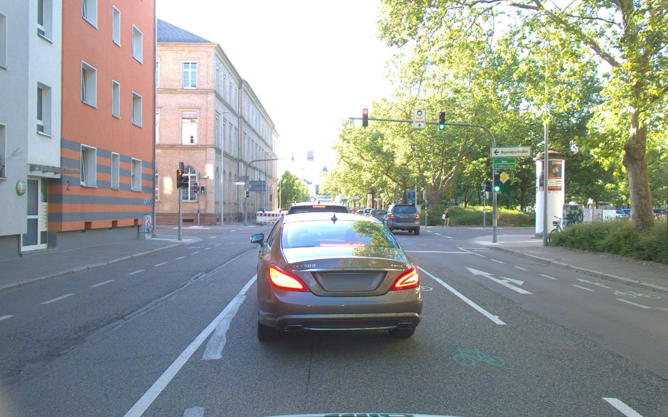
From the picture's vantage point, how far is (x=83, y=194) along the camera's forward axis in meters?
19.2

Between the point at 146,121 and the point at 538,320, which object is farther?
the point at 146,121

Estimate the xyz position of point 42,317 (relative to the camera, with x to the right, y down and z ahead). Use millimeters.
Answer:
(-4308, 1558, 8161)

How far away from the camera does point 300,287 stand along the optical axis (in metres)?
5.66

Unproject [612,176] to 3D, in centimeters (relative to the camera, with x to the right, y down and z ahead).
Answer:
(1008, -103, 2075)

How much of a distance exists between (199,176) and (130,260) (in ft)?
90.8

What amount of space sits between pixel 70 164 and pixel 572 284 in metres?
15.4

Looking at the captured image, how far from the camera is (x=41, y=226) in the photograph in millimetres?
17341

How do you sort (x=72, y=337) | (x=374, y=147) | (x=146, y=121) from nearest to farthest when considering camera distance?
(x=72, y=337) → (x=146, y=121) → (x=374, y=147)

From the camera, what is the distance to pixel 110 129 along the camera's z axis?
21639mm

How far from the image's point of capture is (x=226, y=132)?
163ft

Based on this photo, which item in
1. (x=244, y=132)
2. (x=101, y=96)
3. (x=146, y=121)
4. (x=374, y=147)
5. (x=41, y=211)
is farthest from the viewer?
(x=374, y=147)

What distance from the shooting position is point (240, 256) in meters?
18.1

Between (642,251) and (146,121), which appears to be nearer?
(642,251)

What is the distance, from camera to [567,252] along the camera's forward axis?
1950cm

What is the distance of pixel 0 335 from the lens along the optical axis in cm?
696

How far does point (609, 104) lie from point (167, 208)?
34.7 metres

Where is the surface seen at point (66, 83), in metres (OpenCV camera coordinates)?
(-8.77, -3.72, 18.03)

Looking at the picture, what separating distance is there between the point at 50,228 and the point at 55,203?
78cm

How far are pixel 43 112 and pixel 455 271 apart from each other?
13.1 meters

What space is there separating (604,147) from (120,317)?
1526cm

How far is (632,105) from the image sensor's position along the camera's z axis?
15.0 meters

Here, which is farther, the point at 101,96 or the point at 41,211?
the point at 101,96
